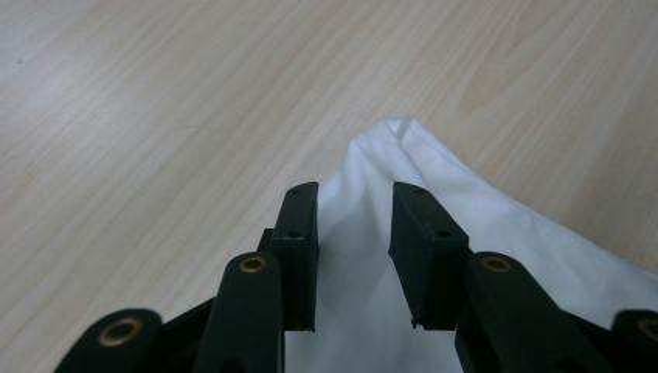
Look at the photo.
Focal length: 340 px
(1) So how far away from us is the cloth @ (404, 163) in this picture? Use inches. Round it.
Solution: 6
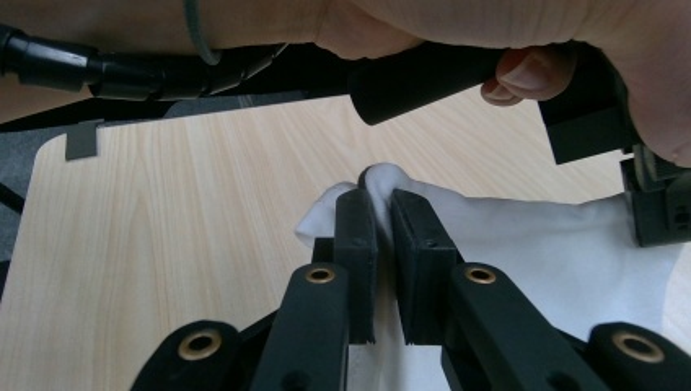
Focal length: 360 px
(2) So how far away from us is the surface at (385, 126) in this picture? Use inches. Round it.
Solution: 13
